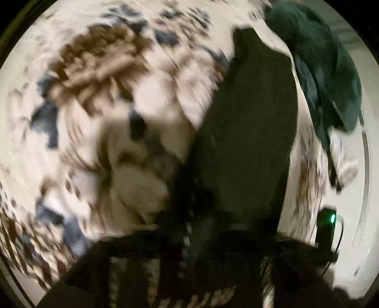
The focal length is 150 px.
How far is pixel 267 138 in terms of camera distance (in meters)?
0.238

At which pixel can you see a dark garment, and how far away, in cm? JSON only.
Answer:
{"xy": [248, 123], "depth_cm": 21.6}

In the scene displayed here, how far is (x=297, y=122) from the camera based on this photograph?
0.996ft

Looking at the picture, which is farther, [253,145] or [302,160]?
[302,160]

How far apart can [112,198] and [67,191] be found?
0.166 feet

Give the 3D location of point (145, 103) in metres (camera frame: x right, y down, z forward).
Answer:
(-0.050, -0.064, 0.146)

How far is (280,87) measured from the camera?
0.906 ft

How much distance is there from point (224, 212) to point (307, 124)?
463mm

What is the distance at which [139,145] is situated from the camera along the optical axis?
143 mm

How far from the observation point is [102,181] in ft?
0.407

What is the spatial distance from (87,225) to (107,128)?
0.340 ft

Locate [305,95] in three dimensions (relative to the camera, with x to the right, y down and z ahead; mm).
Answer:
(452, -262, 396)

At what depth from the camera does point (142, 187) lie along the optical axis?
144 mm

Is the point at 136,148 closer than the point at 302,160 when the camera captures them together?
Yes

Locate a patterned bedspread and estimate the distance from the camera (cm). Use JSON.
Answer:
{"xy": [99, 78], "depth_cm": 12.0}

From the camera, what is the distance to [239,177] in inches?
8.12

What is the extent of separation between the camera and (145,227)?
142mm

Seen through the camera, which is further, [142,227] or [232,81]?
[232,81]

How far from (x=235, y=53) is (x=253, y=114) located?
14.2 cm
